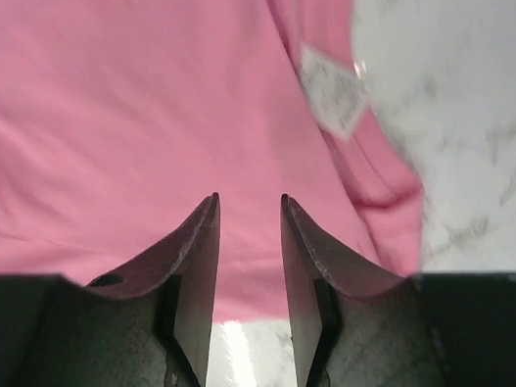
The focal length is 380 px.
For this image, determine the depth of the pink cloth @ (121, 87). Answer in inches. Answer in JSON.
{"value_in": 8.1}
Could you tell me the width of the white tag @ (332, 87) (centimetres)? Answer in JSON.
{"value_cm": 3.6}
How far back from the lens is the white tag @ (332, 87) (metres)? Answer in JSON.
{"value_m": 0.193}
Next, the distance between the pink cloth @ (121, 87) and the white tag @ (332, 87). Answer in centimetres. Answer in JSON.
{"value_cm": 11.1}
